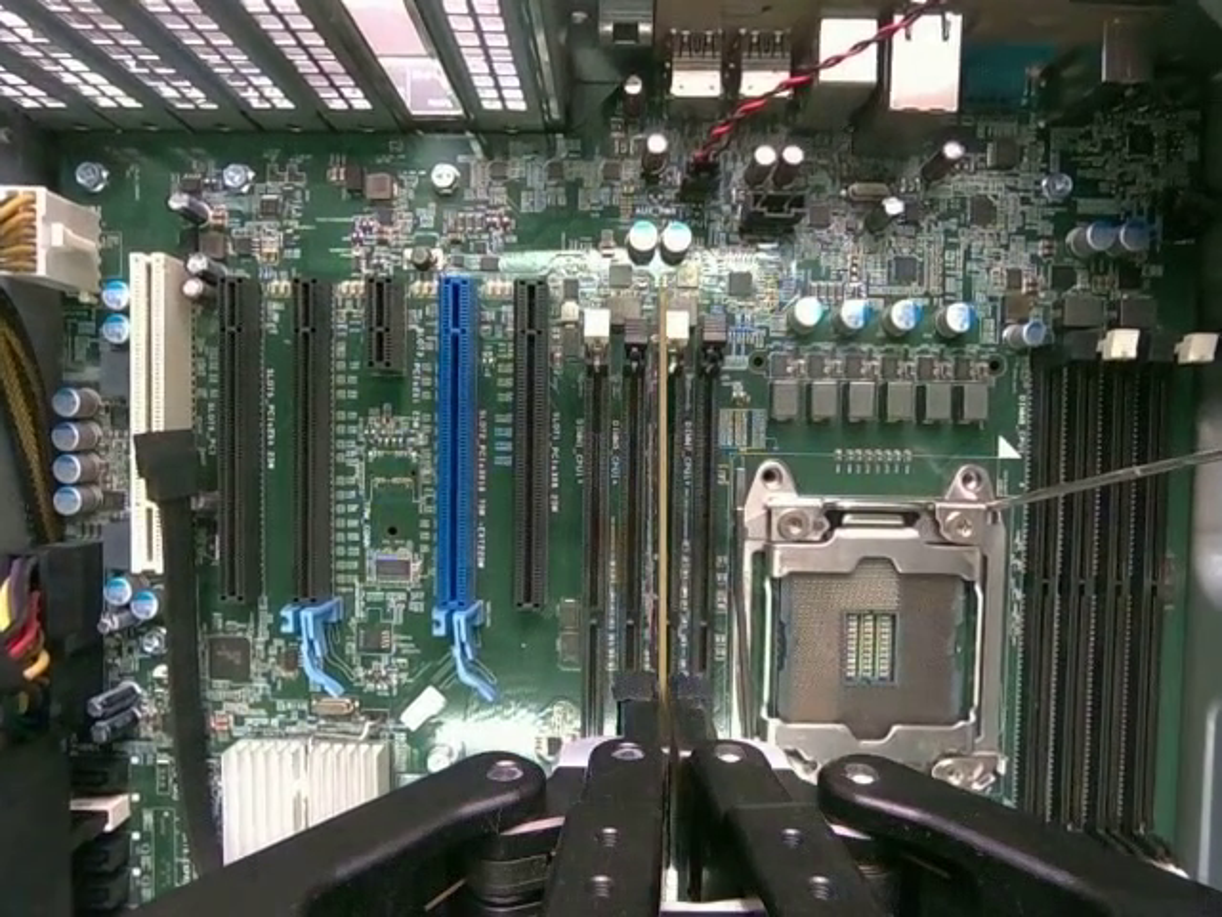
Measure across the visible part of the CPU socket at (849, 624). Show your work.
Actual size ~ 7.5 cm
Edge pixels: (739, 621), (1002, 629)
Apparent size = sqrt((1002 - 739)**2 + (629 - 621)**2) = 263 px
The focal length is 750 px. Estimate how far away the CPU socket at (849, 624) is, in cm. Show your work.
Depth = focal length * actual size / apparent size = 750 * 7.5 / 263 = 21.4 cm
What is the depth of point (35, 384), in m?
0.203
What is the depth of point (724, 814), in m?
0.091
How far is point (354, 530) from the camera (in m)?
0.215
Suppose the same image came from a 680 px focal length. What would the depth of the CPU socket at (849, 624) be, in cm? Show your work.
Depth = focal length * actual size / apparent size = 680 * 7.5 / 263 = 19.4 cm
